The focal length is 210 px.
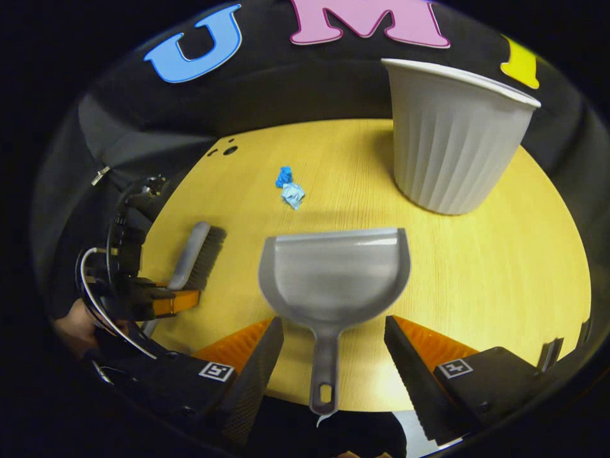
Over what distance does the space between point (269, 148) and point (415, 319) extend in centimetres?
55.6

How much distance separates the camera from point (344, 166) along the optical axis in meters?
0.411

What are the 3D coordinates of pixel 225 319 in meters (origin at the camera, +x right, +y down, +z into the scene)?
(-0.128, 0.156, 0.272)

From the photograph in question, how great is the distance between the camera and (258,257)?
12.90 inches

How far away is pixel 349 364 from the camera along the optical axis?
0.192 metres

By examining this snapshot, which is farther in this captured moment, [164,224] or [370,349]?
[164,224]

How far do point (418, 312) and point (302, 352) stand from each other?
0.162m

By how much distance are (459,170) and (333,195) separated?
0.229 metres

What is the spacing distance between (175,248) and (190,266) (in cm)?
16.8

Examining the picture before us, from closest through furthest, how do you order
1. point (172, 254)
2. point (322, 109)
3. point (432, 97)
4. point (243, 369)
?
point (243, 369)
point (432, 97)
point (172, 254)
point (322, 109)

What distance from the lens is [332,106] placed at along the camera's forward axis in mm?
473

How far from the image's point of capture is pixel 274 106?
1.610 ft

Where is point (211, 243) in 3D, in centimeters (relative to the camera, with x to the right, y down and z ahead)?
(-18.3, 3.0, 36.7)

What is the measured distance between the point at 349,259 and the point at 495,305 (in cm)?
23.8

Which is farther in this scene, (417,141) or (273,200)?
(273,200)

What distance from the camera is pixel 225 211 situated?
41.7 centimetres

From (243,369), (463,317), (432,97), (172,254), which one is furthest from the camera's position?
(172,254)

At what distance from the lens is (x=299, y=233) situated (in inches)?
13.27

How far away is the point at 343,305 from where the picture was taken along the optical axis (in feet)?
0.784

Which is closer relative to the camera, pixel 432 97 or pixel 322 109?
pixel 432 97

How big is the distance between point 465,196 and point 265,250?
0.998 feet

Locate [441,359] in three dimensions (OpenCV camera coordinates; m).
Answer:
(0.067, 0.076, 0.065)

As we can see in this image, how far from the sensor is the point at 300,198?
0.372 metres
